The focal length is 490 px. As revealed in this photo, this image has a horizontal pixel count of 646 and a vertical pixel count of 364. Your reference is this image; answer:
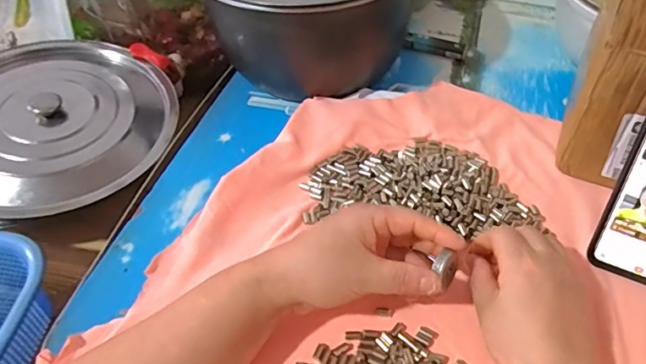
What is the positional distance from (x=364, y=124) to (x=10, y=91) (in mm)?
346

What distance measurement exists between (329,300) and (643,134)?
24.9cm

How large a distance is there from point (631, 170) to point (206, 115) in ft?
1.298

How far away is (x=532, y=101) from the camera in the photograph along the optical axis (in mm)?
504

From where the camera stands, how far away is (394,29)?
49.9 centimetres

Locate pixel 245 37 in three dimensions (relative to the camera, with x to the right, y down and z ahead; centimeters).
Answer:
(-7.5, -14.3, 49.1)

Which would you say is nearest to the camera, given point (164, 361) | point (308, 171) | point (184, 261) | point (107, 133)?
point (164, 361)

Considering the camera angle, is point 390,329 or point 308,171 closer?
point 390,329

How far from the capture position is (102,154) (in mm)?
491

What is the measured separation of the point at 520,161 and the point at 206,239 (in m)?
0.288

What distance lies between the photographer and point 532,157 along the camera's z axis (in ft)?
1.463

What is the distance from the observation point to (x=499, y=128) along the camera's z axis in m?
0.471

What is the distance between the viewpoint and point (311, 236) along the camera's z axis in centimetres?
32.9

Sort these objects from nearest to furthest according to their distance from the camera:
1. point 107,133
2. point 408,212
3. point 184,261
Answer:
1. point 408,212
2. point 184,261
3. point 107,133

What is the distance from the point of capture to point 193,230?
0.411 meters

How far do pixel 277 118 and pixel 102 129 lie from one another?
16.6 cm

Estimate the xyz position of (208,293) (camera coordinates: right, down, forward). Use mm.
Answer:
(-68, 68, 316)

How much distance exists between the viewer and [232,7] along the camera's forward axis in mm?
464

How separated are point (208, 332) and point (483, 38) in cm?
47.2

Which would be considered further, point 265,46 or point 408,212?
point 265,46

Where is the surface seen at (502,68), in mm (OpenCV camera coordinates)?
(211, -134, 546)

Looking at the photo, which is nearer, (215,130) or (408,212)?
(408,212)

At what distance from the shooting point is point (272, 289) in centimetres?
31.4
